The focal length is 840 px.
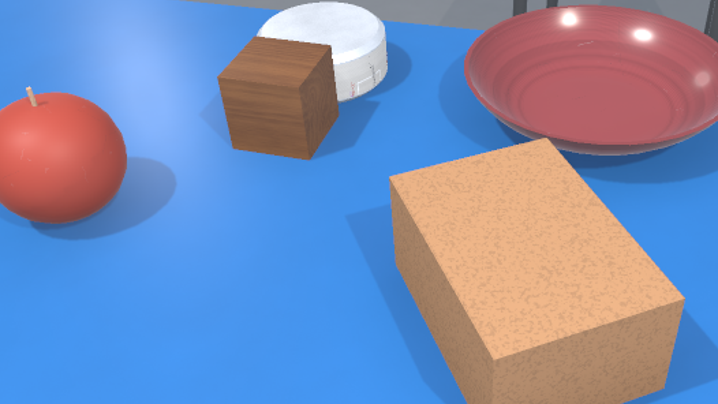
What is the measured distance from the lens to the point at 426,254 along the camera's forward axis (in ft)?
1.193

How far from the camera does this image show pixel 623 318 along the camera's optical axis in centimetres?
31.5

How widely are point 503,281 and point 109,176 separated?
230 mm

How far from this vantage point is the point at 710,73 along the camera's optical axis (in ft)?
1.677

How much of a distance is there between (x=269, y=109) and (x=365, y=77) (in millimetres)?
83

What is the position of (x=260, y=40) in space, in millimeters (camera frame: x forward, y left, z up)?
(525, 59, 98)

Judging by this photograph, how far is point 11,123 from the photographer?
1.456 ft

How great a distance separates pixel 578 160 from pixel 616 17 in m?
0.134

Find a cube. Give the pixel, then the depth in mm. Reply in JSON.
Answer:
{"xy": [280, 97], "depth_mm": 487}

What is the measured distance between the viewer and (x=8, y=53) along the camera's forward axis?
2.101 feet

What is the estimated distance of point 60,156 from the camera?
44.0cm

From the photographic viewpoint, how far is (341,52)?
0.537m

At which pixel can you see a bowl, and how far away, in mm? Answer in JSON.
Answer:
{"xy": [602, 78], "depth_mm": 550}

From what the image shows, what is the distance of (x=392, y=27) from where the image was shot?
0.633 m

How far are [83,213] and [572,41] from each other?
0.329m

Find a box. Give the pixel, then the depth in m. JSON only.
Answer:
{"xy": [531, 288], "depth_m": 0.330}

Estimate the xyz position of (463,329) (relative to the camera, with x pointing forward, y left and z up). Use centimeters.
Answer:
(33.5, -4.2, -5.1)
